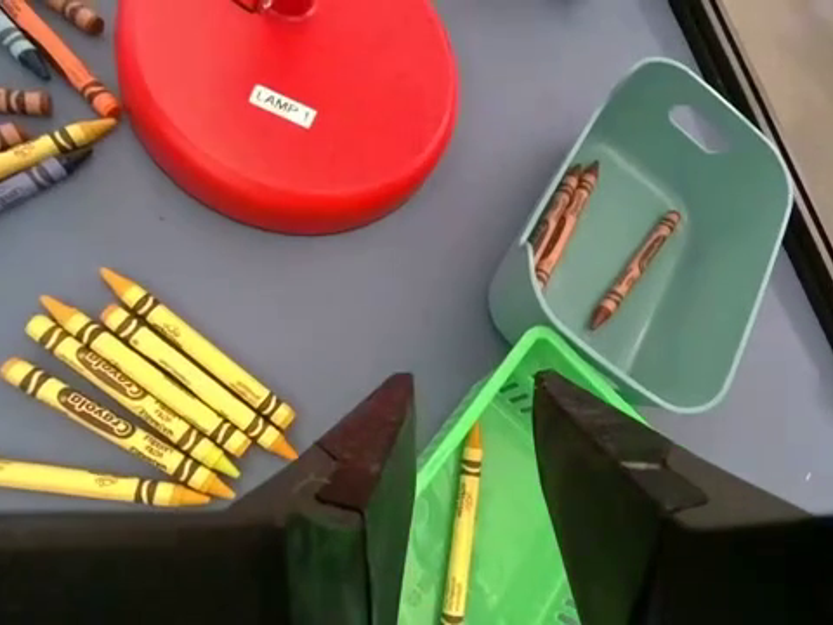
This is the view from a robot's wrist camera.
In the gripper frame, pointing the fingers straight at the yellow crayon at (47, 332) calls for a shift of 5.7 inches left and 0.8 inches down.
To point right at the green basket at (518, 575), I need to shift 1.2 inches right and 5.4 inches down.
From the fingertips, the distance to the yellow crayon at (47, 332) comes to 6.8 inches.
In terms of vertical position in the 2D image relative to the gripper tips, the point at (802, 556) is further down.
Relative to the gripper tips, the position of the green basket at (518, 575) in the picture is lower.
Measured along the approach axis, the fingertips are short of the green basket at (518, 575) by 3.7 inches.
